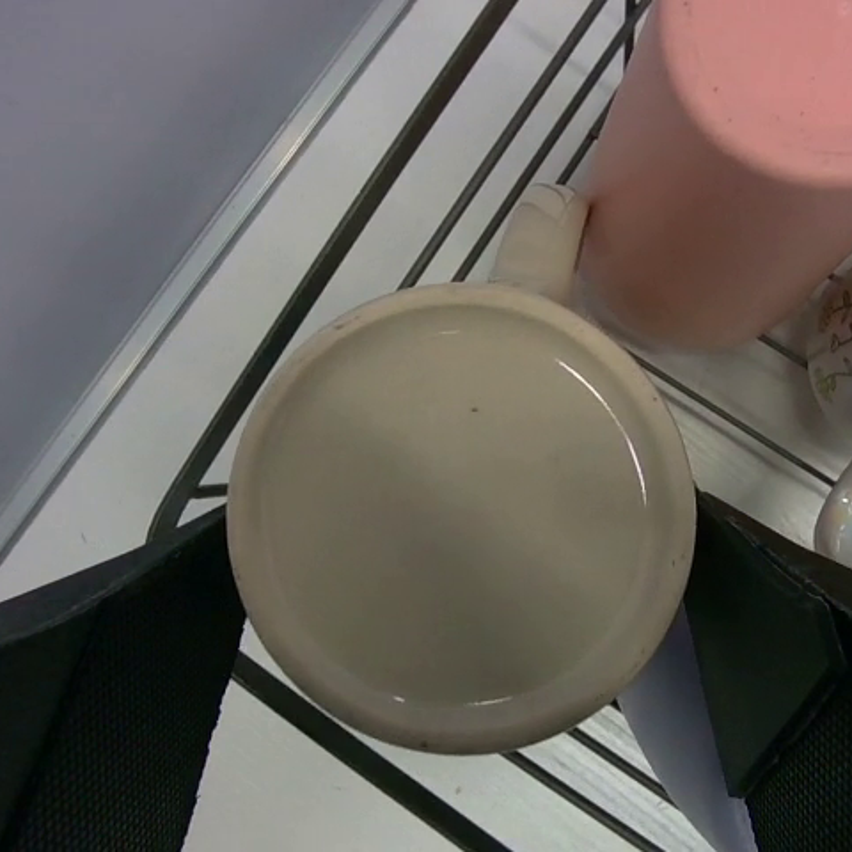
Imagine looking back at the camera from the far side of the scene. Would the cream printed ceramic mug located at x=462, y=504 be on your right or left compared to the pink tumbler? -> Right.
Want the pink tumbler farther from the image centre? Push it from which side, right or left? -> Left.
